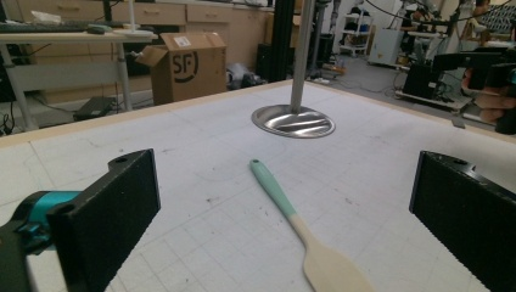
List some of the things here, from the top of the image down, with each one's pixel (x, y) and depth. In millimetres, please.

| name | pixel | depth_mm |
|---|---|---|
| black keyboard | [80, 23] | 1530 |
| black keyboard | [38, 27] | 1277 |
| wooden drawer cabinet | [247, 27] | 3275 |
| wooden drawer cabinet | [35, 50] | 1937 |
| cardboard box | [189, 66] | 1885 |
| white desk | [22, 79] | 1548 |
| metal stand | [293, 119] | 462 |
| white desk | [216, 229] | 233 |
| spatula with green handle | [326, 269] | 206 |

